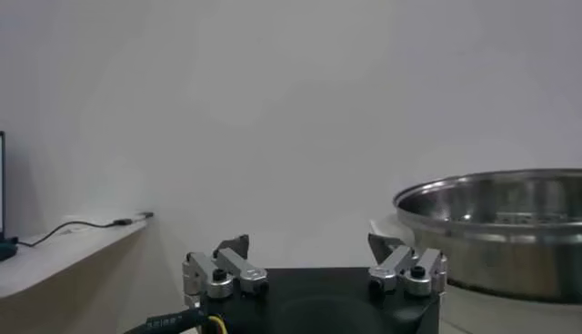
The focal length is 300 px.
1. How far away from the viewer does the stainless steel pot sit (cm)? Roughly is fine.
Approx. 27 centimeters.
